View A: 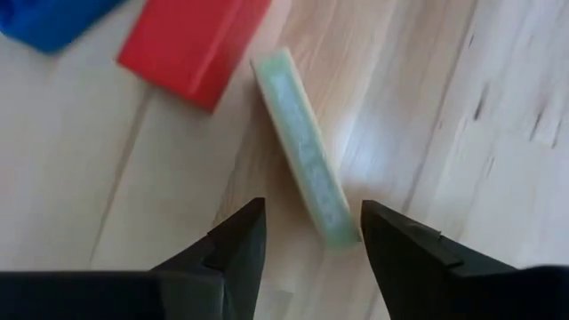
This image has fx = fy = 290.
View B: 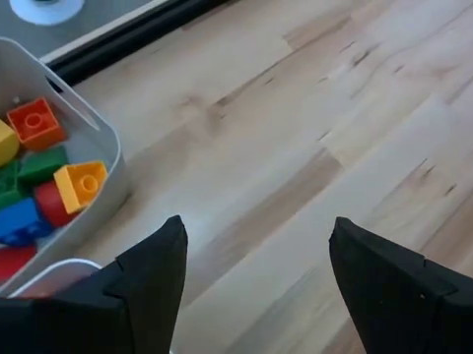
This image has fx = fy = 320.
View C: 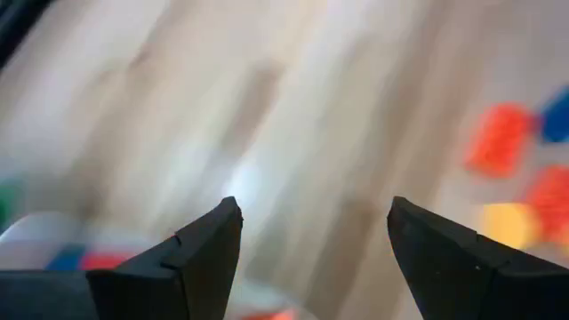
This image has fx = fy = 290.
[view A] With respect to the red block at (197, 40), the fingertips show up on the right side of the frame.
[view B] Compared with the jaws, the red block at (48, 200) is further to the left in the image.
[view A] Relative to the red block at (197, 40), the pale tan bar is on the right in the image.
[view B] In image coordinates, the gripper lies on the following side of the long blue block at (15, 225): right.
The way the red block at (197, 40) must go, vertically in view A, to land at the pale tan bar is down.
